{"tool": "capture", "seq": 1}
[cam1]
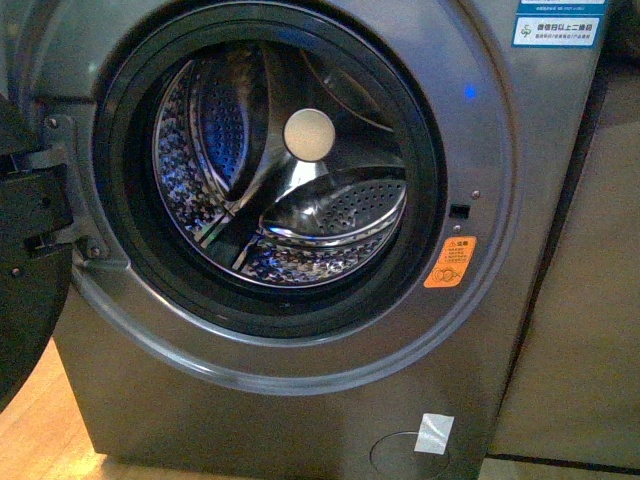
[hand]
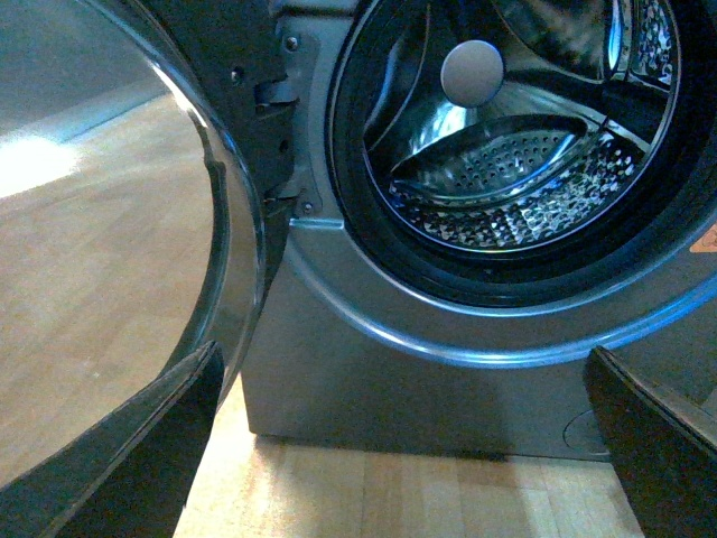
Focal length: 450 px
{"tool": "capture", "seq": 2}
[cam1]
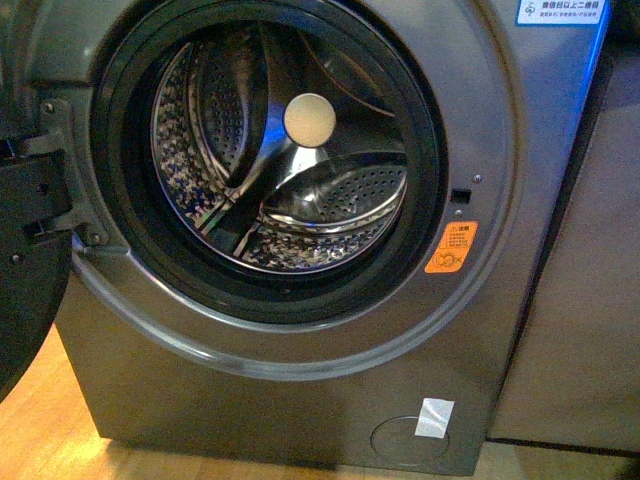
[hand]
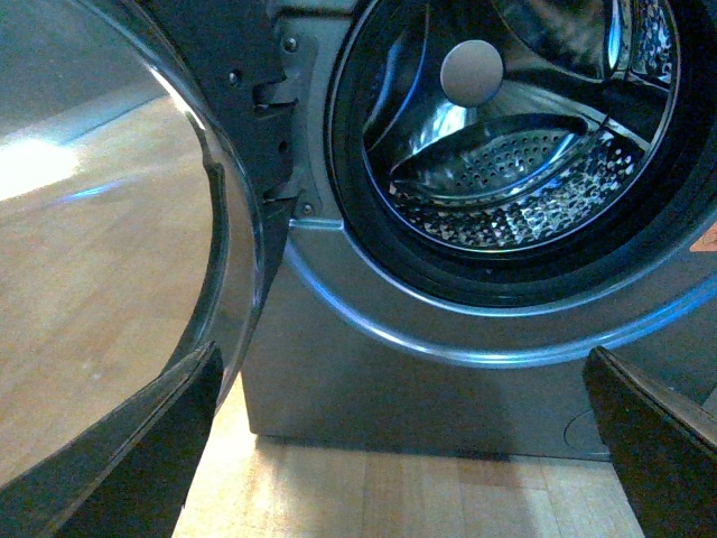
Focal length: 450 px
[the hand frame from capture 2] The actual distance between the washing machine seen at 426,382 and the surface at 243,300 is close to 13 in.
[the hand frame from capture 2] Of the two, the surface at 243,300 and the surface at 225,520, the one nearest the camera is the surface at 243,300.
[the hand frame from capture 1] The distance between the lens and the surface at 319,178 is 17 in.
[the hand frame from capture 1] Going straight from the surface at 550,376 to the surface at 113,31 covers 21 in.
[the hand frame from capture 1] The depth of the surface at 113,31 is 7 in.
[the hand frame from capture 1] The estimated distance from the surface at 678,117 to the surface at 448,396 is 15 in.
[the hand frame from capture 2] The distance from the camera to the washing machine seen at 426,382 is 22 in.
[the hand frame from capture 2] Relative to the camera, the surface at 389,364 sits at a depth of 22 in.
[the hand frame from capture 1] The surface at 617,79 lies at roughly 29 in from the camera.
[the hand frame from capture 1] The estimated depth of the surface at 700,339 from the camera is 20 in.
